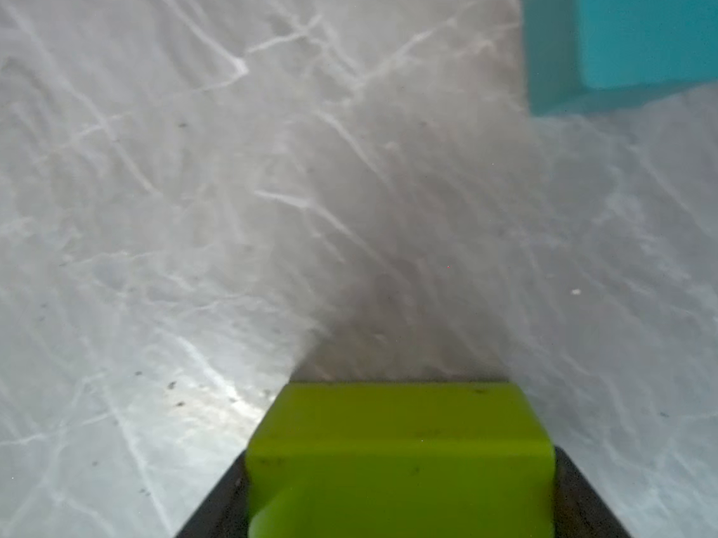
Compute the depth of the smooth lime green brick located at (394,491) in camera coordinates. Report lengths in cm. 8.6 centimetres
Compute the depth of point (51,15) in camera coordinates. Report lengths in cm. 10.7 centimetres
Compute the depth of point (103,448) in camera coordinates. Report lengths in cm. 12.6 centimetres
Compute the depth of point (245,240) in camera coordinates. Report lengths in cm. 11.3 centimetres
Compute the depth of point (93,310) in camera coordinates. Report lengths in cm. 11.9 centimetres
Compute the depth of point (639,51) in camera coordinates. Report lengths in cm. 7.0 centimetres
